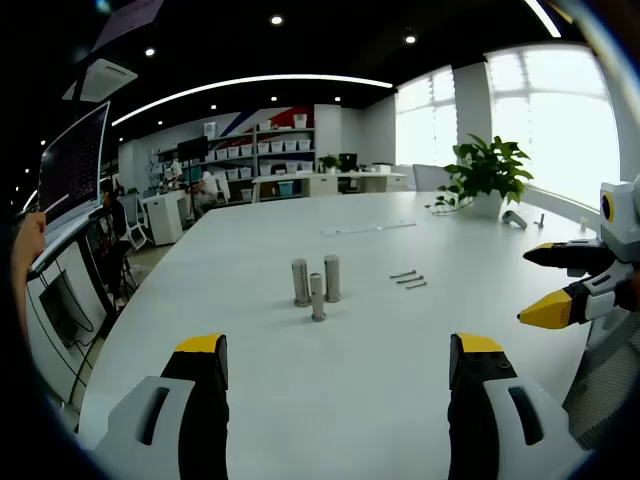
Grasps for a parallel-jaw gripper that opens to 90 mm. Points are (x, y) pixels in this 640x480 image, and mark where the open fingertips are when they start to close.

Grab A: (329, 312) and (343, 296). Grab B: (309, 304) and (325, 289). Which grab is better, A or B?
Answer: B

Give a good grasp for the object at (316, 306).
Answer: [[302, 296], [330, 296]]

